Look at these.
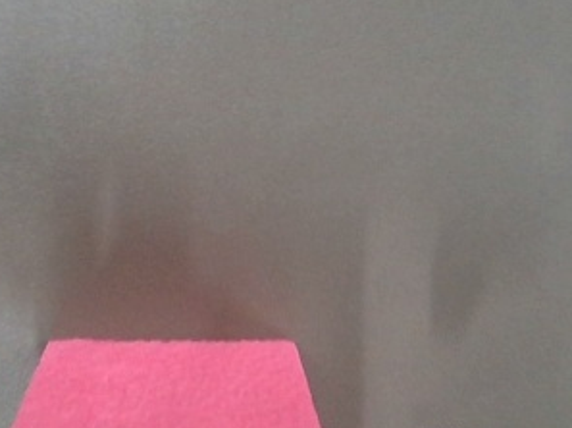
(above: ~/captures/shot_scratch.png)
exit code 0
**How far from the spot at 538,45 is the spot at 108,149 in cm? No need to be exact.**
Around 11 cm.

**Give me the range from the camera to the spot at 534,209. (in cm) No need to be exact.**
Around 19 cm.

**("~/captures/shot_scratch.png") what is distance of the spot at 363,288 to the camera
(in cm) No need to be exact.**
Around 19 cm.

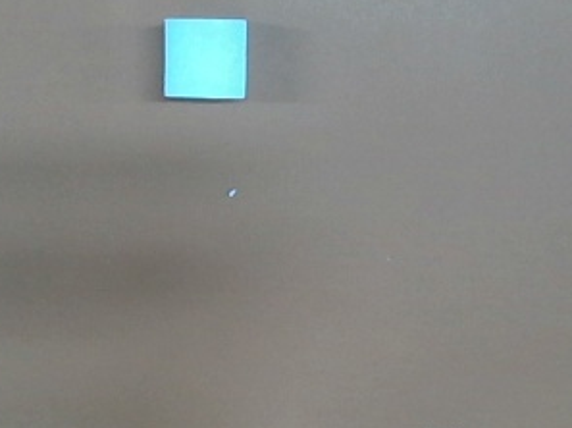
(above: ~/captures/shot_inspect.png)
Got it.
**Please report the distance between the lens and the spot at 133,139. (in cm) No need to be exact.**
Around 62 cm.

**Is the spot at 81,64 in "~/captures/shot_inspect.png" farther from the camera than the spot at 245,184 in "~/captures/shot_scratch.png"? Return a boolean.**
True

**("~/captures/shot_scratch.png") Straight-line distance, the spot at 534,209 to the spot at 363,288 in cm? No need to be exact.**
Around 5 cm.

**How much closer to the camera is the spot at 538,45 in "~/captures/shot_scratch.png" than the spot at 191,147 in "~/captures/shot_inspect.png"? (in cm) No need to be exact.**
44 cm.

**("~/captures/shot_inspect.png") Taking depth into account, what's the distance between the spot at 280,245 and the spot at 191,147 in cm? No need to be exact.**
Around 11 cm.

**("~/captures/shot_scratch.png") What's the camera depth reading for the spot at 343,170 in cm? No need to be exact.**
Around 18 cm.

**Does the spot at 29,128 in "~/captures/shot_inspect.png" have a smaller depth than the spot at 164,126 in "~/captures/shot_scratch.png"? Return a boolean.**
False

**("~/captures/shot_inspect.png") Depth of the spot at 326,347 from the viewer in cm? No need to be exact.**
Around 67 cm.

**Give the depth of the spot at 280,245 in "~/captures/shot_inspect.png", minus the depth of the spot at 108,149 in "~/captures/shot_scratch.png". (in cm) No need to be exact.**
47 cm.

